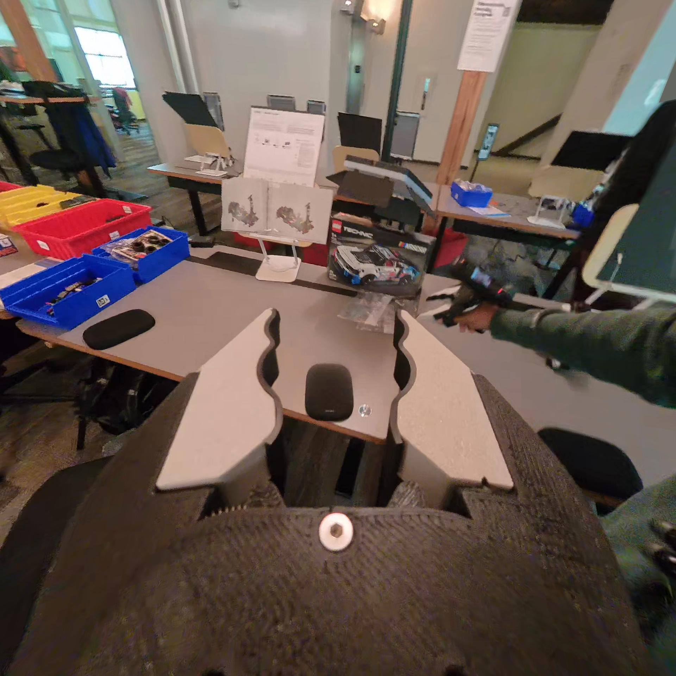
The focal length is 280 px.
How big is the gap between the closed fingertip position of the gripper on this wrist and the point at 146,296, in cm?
115.2

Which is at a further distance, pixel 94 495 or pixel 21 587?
pixel 21 587

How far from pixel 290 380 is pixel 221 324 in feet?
1.138

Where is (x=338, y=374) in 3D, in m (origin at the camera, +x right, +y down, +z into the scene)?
(0.001, 0.103, 0.810)

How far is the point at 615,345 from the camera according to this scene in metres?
0.402

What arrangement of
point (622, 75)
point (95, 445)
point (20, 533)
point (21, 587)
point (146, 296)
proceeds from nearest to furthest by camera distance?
point (21, 587) → point (20, 533) → point (146, 296) → point (95, 445) → point (622, 75)

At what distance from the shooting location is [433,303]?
1.023 metres

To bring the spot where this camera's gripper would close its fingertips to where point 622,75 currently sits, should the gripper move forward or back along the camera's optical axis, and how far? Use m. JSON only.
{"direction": "forward", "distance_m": 3.288}

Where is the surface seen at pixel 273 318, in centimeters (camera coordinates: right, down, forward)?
(-2.8, -0.9, 12.3)

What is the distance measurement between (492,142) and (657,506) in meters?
3.612

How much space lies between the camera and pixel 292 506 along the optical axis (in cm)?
122.0

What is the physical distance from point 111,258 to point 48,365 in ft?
3.410

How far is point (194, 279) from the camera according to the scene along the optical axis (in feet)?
3.792

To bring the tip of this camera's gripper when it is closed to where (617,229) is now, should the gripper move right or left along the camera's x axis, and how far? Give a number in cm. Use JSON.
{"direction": "right", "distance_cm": 81.4}

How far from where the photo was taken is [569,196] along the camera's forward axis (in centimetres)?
186.1

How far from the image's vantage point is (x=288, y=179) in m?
1.063

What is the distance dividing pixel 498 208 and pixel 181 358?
2.332 meters

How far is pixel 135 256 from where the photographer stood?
1120 millimetres

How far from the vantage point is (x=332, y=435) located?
147.5 cm

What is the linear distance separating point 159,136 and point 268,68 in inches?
82.49

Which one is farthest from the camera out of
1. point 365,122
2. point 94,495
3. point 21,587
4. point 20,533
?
point 365,122

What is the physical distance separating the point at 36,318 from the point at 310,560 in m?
1.240

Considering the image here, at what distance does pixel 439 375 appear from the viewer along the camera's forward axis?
0.091 m

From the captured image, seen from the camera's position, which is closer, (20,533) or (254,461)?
(254,461)

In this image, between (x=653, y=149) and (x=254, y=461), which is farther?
(x=653, y=149)

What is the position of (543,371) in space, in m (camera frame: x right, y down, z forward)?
(0.588, 0.096, 0.810)

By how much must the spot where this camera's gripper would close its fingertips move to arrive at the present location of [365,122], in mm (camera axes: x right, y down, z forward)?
(173, -1334, 1623)
